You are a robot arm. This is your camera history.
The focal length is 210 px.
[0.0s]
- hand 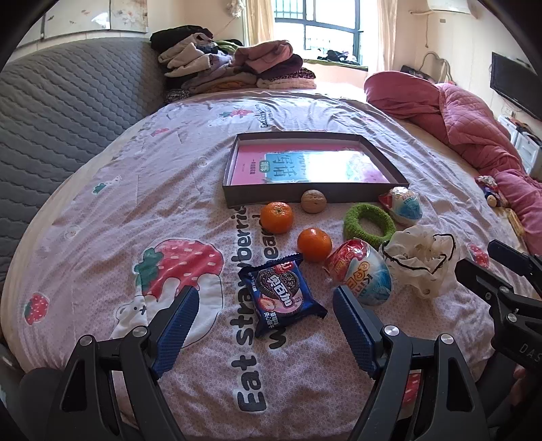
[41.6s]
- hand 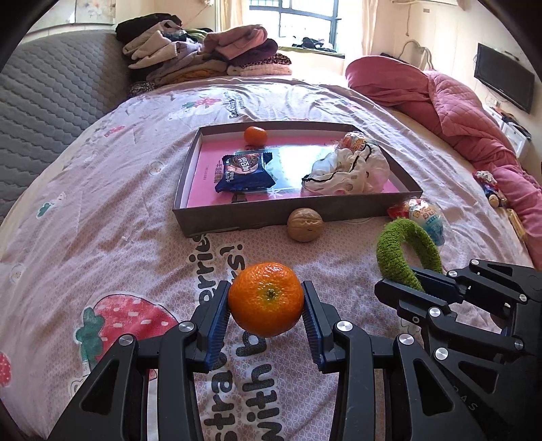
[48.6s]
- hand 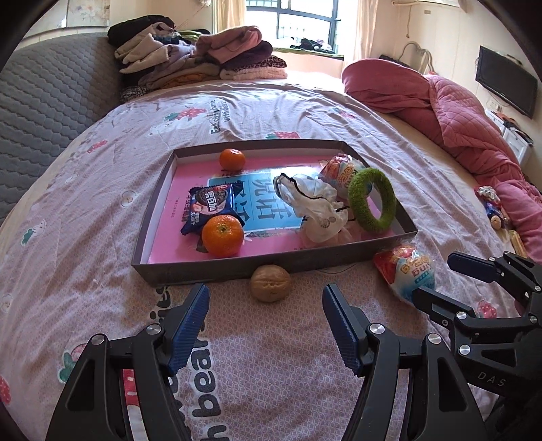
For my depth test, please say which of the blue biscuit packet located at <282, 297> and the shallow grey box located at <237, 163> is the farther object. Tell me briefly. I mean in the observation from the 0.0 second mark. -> Farther: the shallow grey box
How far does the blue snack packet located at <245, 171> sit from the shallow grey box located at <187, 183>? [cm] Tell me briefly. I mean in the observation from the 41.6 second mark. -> 7.3 centimetres
